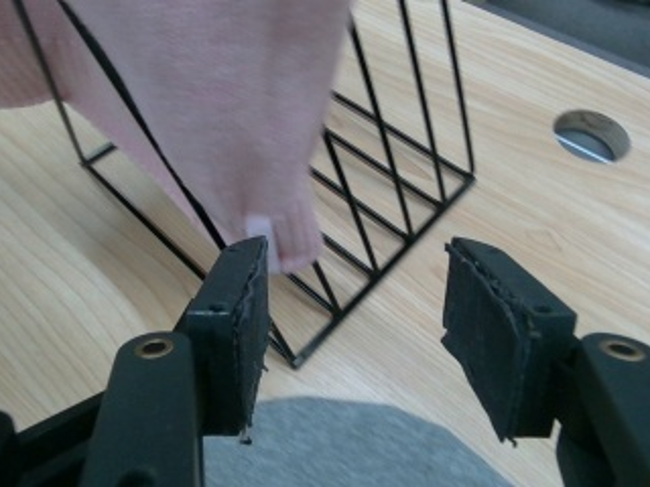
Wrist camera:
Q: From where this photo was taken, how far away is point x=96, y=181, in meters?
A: 0.272 m
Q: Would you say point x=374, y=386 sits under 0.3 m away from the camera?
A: yes
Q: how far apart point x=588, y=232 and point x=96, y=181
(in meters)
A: 0.297 m
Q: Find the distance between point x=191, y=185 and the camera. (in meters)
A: 0.144 m
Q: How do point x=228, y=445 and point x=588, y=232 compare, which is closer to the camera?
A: point x=228, y=445
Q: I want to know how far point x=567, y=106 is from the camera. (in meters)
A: 0.312 m
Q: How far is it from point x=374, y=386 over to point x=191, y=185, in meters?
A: 0.128 m
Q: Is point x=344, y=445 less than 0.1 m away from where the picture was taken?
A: no
